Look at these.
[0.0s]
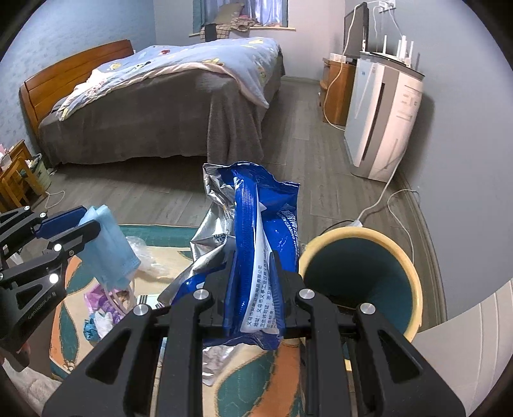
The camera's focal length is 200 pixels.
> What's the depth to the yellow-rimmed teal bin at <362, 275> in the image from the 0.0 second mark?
384 mm
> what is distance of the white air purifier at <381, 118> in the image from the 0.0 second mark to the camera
636 mm
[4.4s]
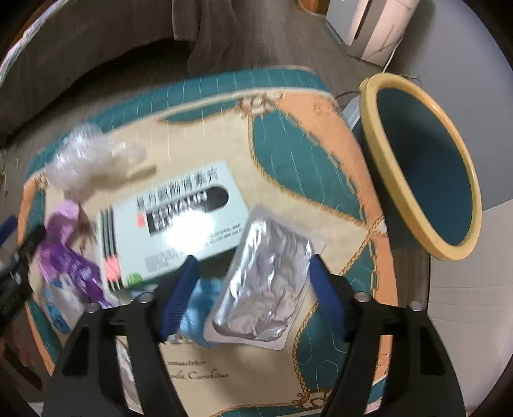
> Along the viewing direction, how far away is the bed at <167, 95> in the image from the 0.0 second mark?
588 mm
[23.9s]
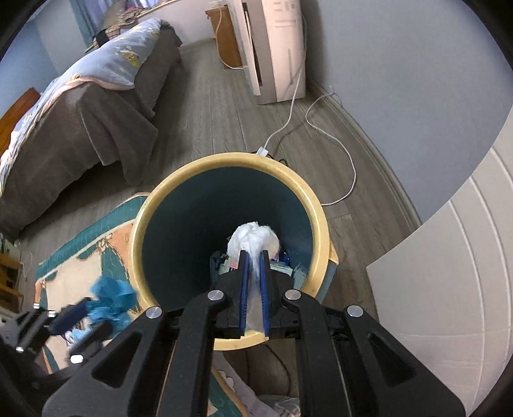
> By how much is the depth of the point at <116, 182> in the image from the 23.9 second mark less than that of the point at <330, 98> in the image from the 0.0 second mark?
468 mm
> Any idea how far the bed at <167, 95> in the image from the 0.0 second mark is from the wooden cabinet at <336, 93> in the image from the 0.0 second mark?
1129 mm
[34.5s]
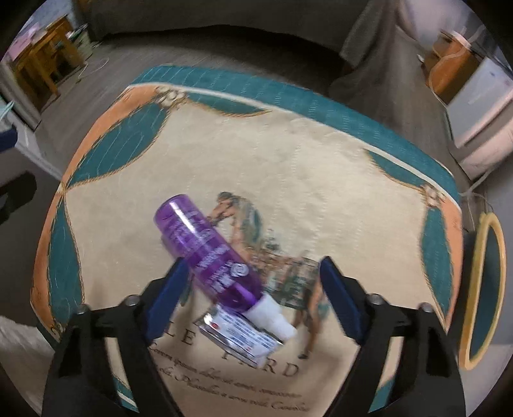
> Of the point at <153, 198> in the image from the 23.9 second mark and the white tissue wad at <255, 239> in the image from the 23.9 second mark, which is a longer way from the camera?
the point at <153, 198> in the image from the 23.9 second mark
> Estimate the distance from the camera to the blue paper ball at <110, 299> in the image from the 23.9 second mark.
115 mm
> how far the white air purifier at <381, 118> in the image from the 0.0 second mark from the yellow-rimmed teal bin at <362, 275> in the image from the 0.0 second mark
657 mm
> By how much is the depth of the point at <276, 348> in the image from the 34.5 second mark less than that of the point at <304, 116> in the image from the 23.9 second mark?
588 mm
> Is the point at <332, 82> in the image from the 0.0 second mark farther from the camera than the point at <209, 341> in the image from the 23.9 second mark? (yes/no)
yes
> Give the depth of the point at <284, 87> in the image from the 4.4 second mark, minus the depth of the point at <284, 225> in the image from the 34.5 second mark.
30 mm
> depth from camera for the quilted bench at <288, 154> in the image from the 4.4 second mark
169 mm
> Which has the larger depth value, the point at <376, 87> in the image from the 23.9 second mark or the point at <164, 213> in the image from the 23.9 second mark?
the point at <376, 87> in the image from the 23.9 second mark
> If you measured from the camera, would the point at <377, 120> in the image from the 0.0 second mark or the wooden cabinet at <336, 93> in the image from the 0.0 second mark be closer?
the point at <377, 120> in the image from the 0.0 second mark
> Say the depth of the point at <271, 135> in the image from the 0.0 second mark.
1135 mm
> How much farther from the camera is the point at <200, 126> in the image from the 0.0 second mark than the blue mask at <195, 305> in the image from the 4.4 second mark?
512 mm
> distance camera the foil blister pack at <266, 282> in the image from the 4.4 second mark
117 mm
